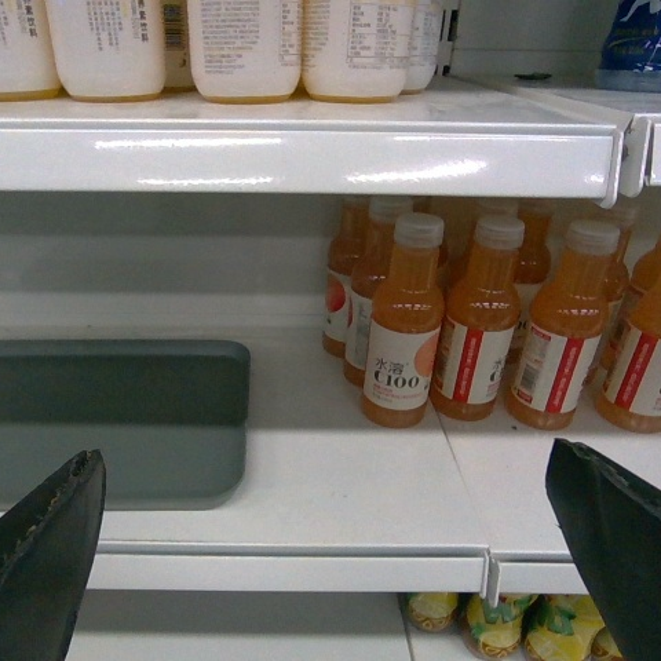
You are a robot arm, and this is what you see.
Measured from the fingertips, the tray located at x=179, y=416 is 44.2 cm away.
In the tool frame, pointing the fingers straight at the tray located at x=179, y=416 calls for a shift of 10.5 cm left and 25.6 cm down.
